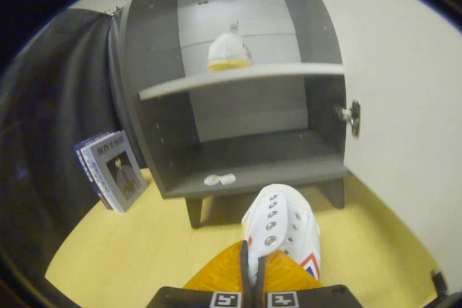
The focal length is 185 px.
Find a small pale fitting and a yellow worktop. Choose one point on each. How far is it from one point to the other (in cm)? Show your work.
Small pale fitting: pixel (219, 179), depth ~ 33.6 cm
Yellow worktop: pixel (125, 249), depth ~ 32.6 cm
Offset across the image ~ 31.4 cm
Depth offset = 33.6 - 32.6 = 1.0 cm
Total distance = sqrt(offset across the image**2 + depth offset**2) = sqrt(31.4**2 + 1.0**2) = 31.4 cm
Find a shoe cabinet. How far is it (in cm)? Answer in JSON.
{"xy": [238, 91], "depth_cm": 49.1}
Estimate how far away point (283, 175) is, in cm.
32.5
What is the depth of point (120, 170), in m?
0.456
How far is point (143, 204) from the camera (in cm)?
49.8
